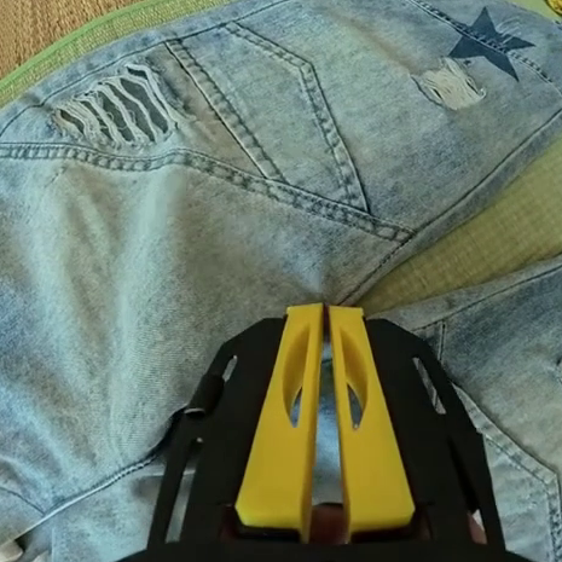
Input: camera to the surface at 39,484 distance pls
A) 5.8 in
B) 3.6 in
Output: A
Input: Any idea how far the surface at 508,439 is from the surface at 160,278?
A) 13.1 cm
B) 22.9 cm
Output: B
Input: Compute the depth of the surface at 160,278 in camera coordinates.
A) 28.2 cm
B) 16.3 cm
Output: B
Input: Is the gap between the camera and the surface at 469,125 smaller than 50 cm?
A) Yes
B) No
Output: A
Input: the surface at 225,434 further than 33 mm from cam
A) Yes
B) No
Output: A
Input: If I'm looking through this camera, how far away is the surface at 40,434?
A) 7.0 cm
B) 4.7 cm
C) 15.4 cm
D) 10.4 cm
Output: C
